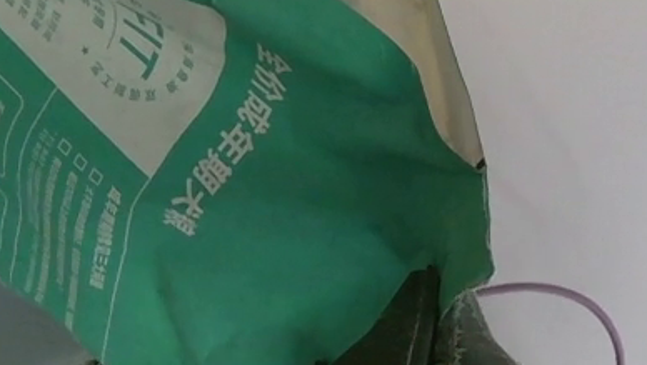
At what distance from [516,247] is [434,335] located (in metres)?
0.607

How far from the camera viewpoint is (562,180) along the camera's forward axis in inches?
25.54

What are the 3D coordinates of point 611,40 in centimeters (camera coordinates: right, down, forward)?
(25.4, -12.6, 59.9)

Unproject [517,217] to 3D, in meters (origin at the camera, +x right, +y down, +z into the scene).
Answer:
(0.190, 0.035, 0.681)

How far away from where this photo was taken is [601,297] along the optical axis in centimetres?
65.0

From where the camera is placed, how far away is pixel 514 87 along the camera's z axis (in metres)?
0.656

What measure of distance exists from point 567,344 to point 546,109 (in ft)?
0.774

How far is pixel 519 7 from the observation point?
0.638 metres

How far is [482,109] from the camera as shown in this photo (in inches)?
26.69

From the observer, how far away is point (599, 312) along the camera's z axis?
2.144 feet

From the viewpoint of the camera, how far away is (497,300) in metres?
0.714

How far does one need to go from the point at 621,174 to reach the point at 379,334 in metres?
0.572

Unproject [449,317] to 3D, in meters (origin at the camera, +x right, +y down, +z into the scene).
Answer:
(0.021, 0.022, 0.116)

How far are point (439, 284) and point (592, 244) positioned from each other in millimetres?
562

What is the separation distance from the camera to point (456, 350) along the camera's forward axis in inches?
3.94

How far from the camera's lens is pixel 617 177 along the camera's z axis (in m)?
0.619
